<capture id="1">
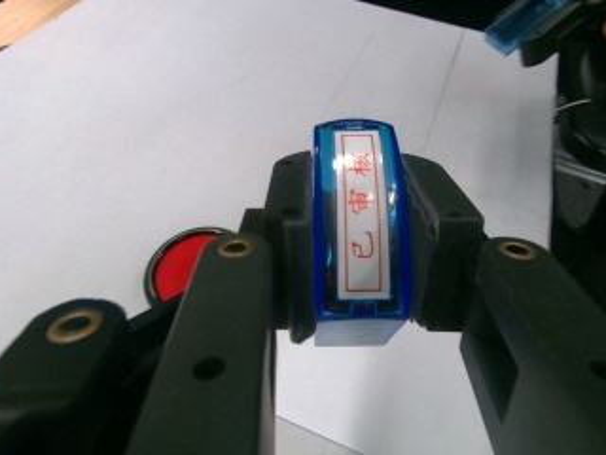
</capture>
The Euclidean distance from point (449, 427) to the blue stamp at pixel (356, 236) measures 171 mm.
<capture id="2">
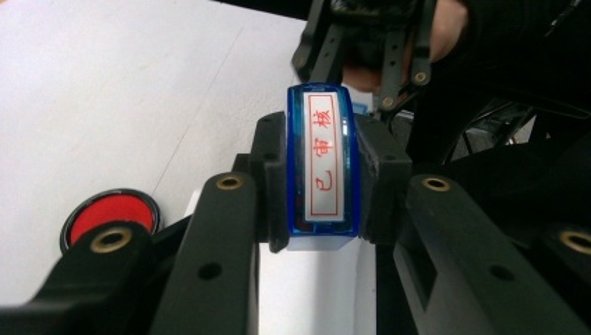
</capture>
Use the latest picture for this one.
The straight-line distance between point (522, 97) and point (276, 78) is 278 mm.
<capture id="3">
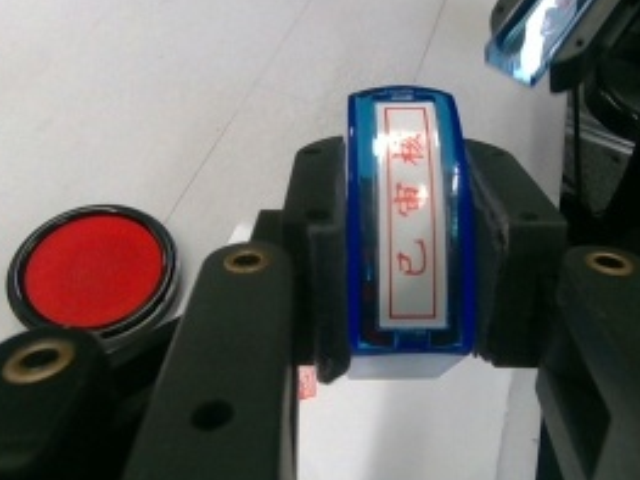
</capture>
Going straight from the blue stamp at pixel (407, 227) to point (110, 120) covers 251 mm.
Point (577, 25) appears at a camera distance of 178 mm.
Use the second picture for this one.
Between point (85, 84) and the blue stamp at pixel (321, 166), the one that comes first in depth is the blue stamp at pixel (321, 166).
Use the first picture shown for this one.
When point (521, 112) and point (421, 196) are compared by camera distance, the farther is point (521, 112).
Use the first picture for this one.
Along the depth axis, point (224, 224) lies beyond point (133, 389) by 221 mm.
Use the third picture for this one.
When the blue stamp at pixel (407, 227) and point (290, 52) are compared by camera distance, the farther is point (290, 52).
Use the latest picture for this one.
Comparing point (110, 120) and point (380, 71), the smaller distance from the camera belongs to point (110, 120).
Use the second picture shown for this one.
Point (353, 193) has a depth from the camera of 97 mm.
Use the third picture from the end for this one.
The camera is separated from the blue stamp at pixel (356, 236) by 98 mm.
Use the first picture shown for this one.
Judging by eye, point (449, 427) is 216 mm from the camera.
